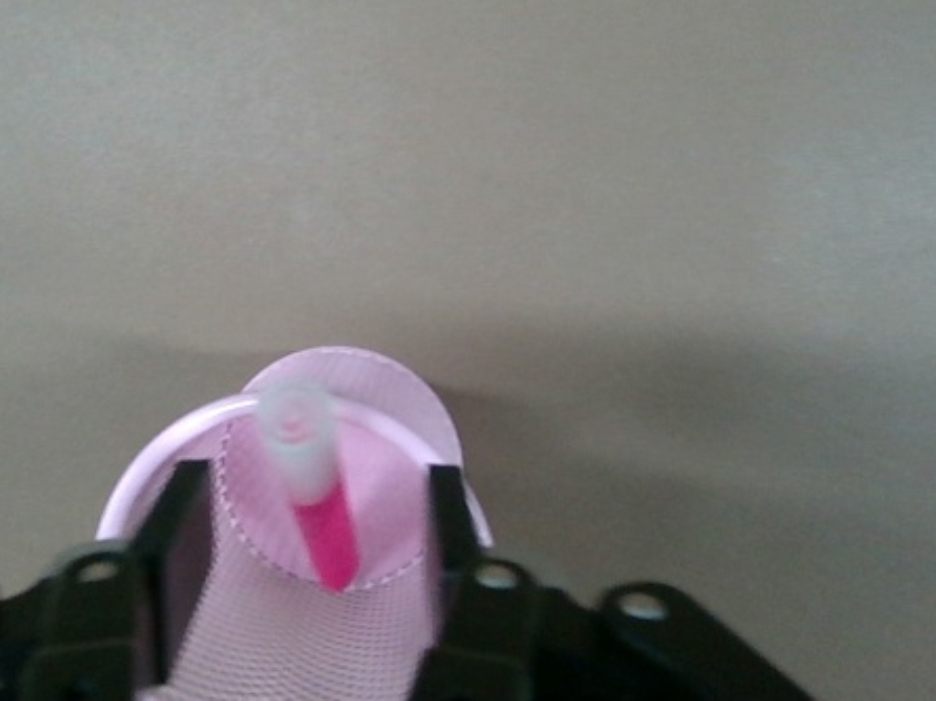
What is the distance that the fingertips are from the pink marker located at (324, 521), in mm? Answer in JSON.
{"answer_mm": 48}

